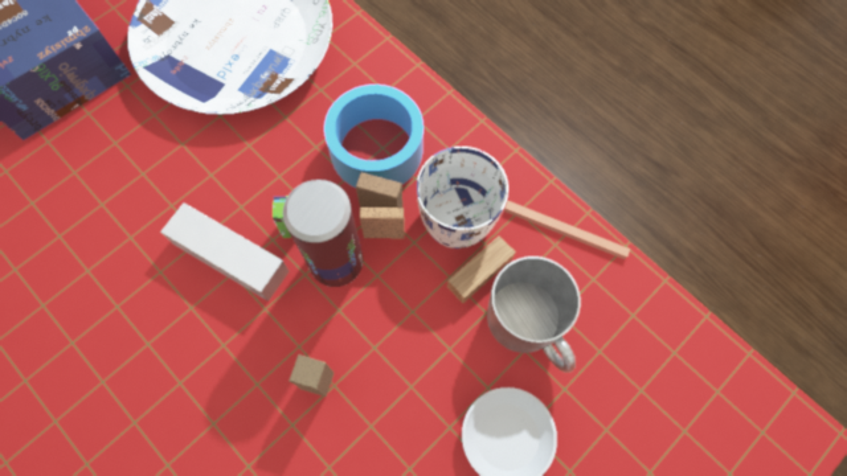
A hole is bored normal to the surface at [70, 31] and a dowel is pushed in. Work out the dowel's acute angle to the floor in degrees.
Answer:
90°
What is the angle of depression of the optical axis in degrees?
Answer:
70°
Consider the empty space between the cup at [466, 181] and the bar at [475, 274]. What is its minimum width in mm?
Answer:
8 millimetres
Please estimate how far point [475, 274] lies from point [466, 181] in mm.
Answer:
99 millimetres
